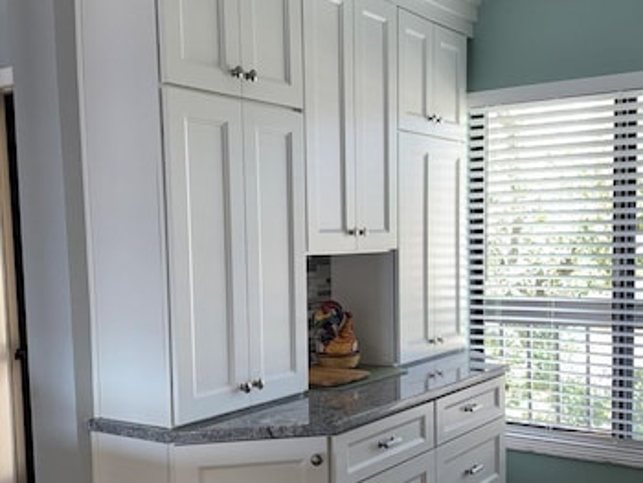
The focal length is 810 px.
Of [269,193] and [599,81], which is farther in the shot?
[599,81]

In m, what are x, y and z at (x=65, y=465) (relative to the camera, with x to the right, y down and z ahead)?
(-0.74, 0.64, 2.28)

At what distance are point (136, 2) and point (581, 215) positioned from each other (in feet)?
6.90

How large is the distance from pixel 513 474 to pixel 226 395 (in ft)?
6.05

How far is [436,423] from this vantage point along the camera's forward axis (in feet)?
9.10

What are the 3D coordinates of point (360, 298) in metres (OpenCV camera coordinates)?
(0.16, 0.23, 3.28)

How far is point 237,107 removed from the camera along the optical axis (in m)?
2.39

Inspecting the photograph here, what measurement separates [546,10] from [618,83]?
458 millimetres

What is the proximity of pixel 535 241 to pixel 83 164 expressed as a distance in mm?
2075

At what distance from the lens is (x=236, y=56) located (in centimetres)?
239

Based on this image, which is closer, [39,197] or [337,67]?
[39,197]

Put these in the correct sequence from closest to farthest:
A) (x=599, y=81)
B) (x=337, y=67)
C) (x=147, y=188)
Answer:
(x=147, y=188) < (x=337, y=67) < (x=599, y=81)

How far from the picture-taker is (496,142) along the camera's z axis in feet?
12.1

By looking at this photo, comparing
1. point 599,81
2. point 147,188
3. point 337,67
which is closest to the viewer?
point 147,188

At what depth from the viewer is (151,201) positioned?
217 cm

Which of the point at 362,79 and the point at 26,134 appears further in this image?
the point at 362,79

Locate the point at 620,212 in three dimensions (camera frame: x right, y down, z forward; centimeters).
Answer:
(122, -12, 337)

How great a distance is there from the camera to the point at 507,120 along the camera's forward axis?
12.0ft

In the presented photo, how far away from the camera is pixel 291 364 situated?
2578 millimetres

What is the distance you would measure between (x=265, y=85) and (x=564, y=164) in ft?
5.20

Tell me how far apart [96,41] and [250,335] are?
93cm

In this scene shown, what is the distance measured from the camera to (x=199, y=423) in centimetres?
223

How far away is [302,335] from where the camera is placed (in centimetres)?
262
